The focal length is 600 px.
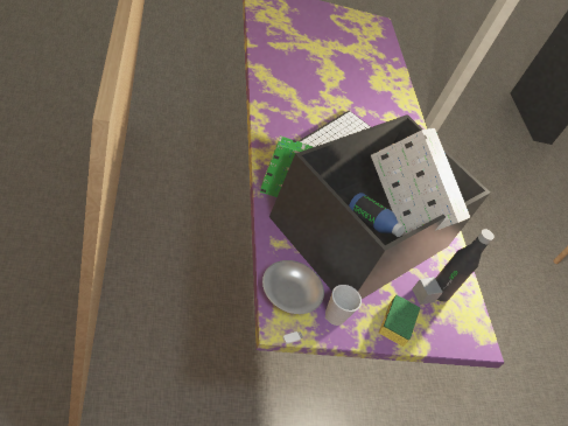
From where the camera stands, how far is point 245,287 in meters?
2.316

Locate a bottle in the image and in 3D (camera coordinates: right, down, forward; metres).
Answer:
(376,215), at (0.217, 0.005, 1.412)

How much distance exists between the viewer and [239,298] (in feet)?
7.469

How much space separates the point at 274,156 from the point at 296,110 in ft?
1.334

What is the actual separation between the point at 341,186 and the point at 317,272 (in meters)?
0.301

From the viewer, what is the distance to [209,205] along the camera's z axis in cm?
253.6

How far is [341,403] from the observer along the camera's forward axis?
6.915 ft

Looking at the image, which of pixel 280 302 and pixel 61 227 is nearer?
pixel 280 302

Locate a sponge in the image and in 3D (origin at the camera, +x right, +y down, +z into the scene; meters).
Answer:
[399, 320], at (0.261, 0.242, 1.350)

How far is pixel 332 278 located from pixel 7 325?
117.0cm

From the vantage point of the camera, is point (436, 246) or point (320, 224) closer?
point (320, 224)

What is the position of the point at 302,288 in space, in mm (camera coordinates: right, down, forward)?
(43, 173, 1371)

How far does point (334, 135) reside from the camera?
175.4 centimetres

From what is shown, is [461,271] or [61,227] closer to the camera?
[461,271]

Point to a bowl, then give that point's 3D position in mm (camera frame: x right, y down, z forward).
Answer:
(293,287), at (21, 169, 1366)

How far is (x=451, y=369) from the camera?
233.9 cm

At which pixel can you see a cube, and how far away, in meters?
(427, 291), 1.419 meters

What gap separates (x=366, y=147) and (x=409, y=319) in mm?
451

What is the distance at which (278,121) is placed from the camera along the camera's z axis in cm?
174.8

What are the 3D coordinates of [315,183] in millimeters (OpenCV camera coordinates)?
(69, -64, 1317)

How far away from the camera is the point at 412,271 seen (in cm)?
151.1
